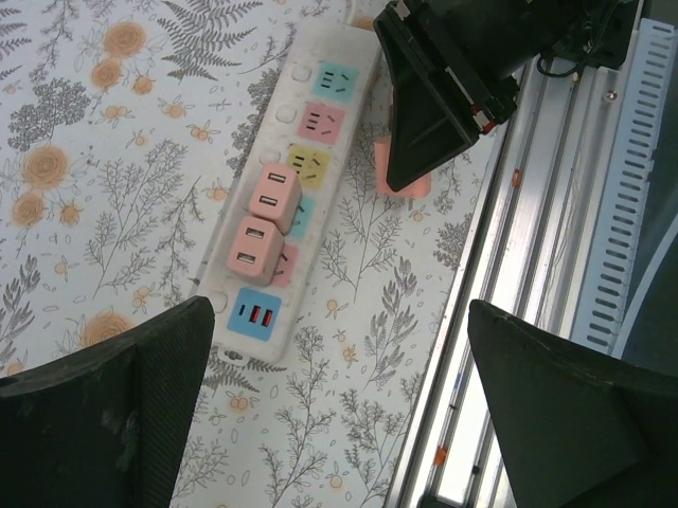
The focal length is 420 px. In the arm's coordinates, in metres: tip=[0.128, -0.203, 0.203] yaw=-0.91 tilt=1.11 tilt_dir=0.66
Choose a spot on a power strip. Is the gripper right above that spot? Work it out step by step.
Power strip: pixel (311, 119)
Going straight down, the gripper lands at: (344, 334)
Offset right in the picture: about -0.027 m
Offset up in the picture: about 0.178 m
Picture right, in the arm's axes = (cos(yaw), sin(yaw)) = (cos(-0.91), sin(-0.91)) = (0.614, -0.790)
Picture up, in the arm's axes = (-sin(yaw), cos(yaw)) = (0.790, 0.614)
Move = offset right * picture right + offset up * picture up = -0.027 * (0.614, -0.790) + 0.178 * (0.790, 0.614) = (0.124, 0.131) m
Target = tip + move = (0.128, -0.203) + (0.124, 0.131) = (0.252, -0.072) m
Length of the move = sqrt(0.124^2 + 0.131^2) = 0.180 m
Lined up (within 0.02 m)? 0.180 >= 0.02, so no
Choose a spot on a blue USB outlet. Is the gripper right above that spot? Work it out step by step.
Blue USB outlet: pixel (255, 312)
Going straight down, the gripper lands at: (344, 334)
Offset right in the picture: about -0.067 m
Offset up in the picture: about 0.014 m
Picture right, in the arm's axes = (cos(yaw), sin(yaw)) = (cos(-0.91), sin(-0.91)) = (0.614, -0.790)
Picture up, in the arm's axes = (-sin(yaw), cos(yaw)) = (0.790, 0.614)
Move = offset right * picture right + offset up * picture up = -0.067 * (0.614, -0.790) + 0.014 * (0.790, 0.614) = (-0.030, 0.062) m
Target = tip + move = (0.128, -0.203) + (-0.030, 0.062) = (0.098, -0.141) m
Length of the move = sqrt((-0.030)^2 + 0.062^2) = 0.069 m
Lined up (within 0.02 m)? 0.069 >= 0.02, so no
